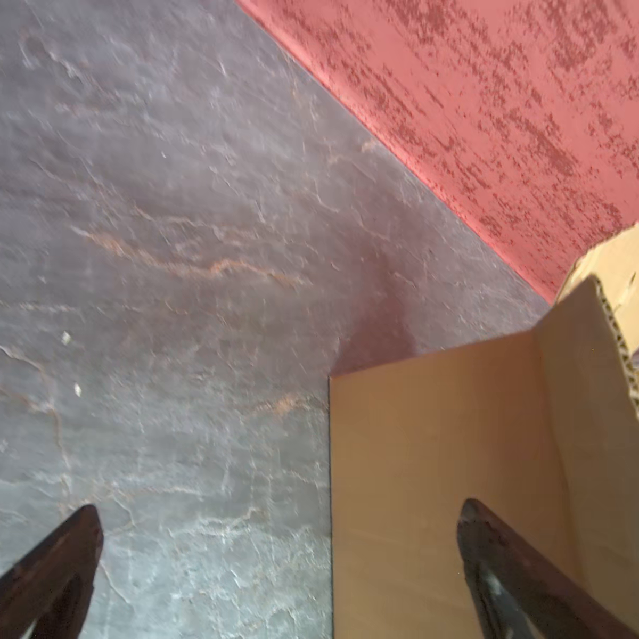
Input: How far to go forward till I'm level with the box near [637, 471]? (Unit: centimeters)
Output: 2.1
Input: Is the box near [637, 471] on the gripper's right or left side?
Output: right
